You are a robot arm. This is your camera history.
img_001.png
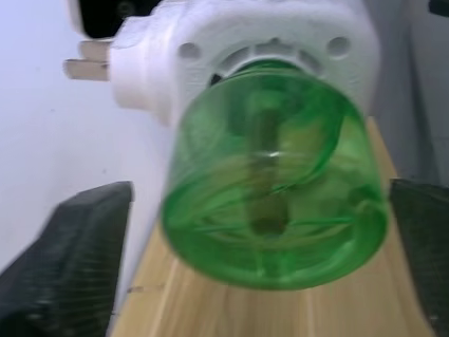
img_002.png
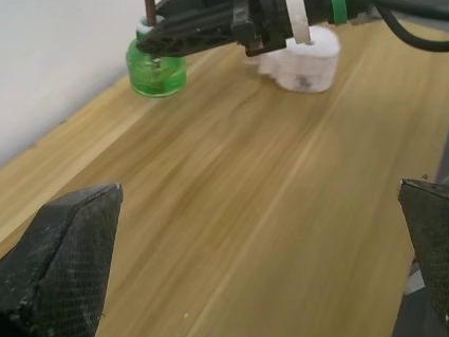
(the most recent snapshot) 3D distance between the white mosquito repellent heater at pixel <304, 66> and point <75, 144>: 8.3 in
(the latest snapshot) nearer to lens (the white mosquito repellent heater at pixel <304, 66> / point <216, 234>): Point <216, 234>
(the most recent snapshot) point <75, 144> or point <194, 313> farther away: Point <75, 144>
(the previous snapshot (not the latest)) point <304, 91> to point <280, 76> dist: 0.3 in
